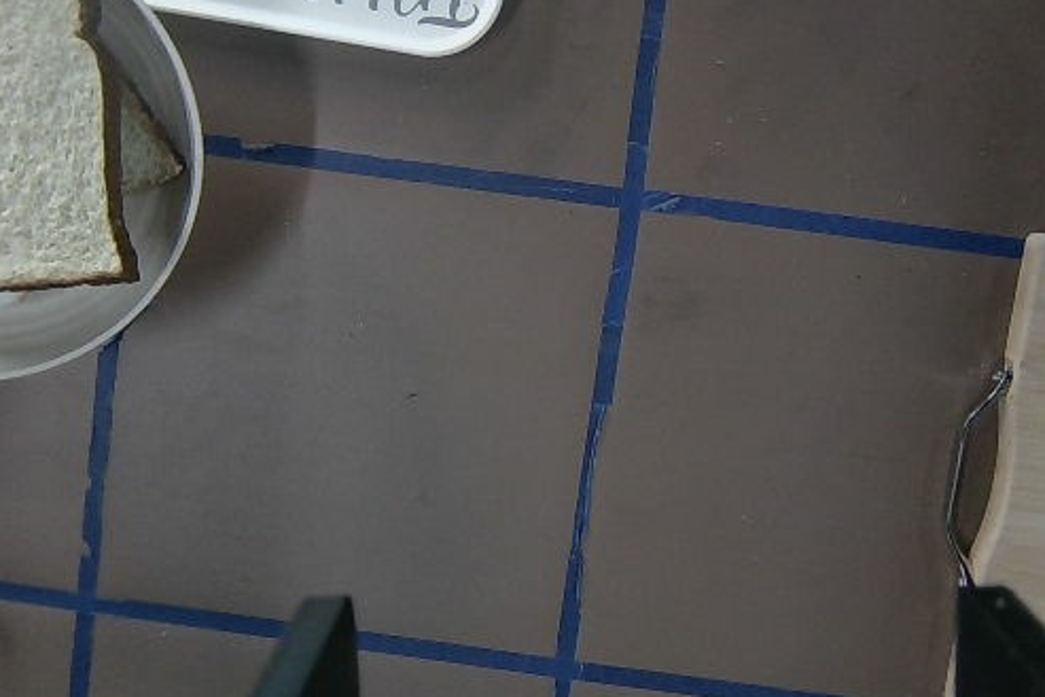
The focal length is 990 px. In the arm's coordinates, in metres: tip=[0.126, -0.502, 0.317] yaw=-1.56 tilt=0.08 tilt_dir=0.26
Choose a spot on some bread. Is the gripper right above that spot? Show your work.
Bread: pixel (5, 109)
Where the gripper would land: (618, 357)
Offset right in the image ~ -0.239 m
Offset up in the image ~ 0.116 m
Image right, in the arm's axes = (cos(yaw), sin(yaw)) = (cos(-1.56), sin(-1.56)) = (0.011, -1.000)
Image up, in the arm's axes = (-sin(yaw), cos(yaw)) = (1.000, 0.011)
Move = offset right * image right + offset up * image up = -0.239 * (0.011, -1.000) + 0.116 * (1.000, 0.011) = (0.113, 0.240) m
Target = tip + move = (0.126, -0.502) + (0.113, 0.240) = (0.239, -0.262) m
Distance to move = sqrt(0.113**2 + 0.240**2) = 0.265 m
Lined up (within 0.02 m)? 0.265 >= 0.02, so no
